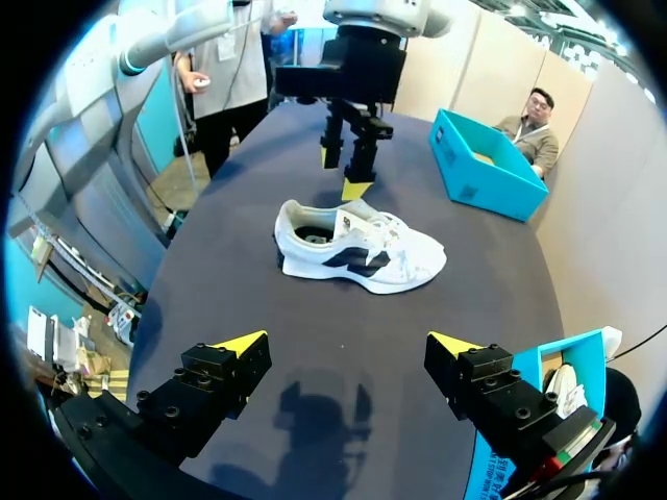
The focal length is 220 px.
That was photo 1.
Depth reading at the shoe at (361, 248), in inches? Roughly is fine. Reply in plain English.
Roughly 12 in.
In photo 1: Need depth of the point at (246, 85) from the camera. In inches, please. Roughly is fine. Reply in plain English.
It's 28 in away.
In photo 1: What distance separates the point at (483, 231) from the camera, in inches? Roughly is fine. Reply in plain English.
Roughly 19 in.
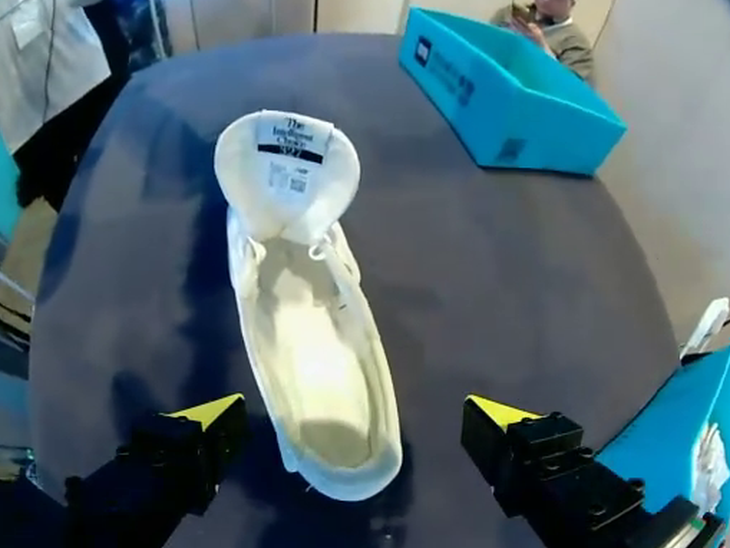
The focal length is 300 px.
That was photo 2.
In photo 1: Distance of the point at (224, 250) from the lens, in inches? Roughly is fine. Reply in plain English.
Estimated at 15 in.
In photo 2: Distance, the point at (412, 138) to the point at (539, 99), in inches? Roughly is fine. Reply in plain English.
~8 in
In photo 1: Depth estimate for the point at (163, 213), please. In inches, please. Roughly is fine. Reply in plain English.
Maybe 53 in.
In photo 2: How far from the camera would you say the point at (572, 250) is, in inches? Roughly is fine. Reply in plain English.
Estimated at 14 in.
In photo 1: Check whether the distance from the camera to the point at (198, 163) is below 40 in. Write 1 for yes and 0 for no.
0
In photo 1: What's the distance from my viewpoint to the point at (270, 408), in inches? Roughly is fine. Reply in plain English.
The camera is 10 in from the point at (270, 408).
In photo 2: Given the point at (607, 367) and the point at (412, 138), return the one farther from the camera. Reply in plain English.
That would be the point at (412, 138).
